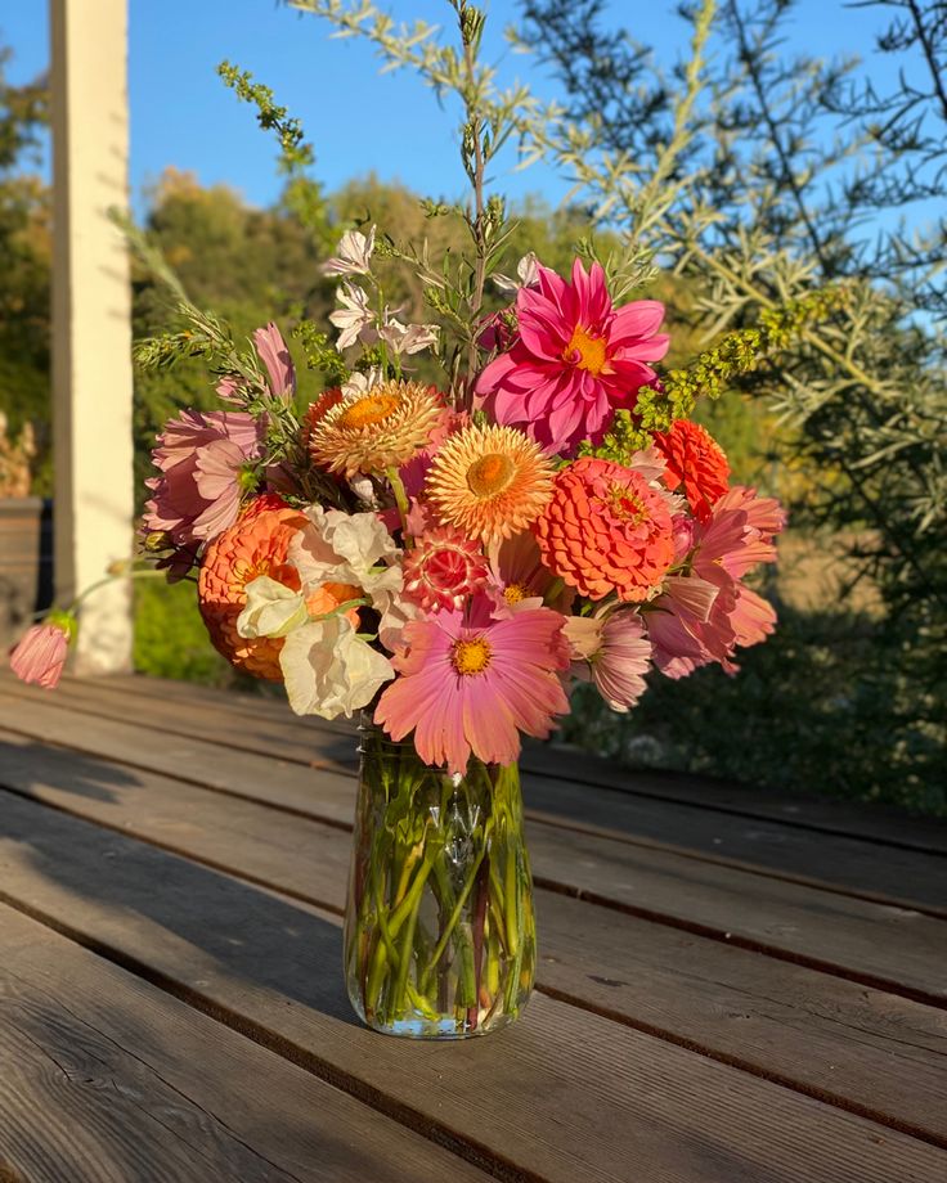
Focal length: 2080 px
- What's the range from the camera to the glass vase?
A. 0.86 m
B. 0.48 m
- A
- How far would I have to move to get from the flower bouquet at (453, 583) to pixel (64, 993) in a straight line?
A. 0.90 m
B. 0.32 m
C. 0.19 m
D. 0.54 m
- B
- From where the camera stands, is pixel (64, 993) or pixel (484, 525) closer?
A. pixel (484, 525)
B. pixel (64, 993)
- A
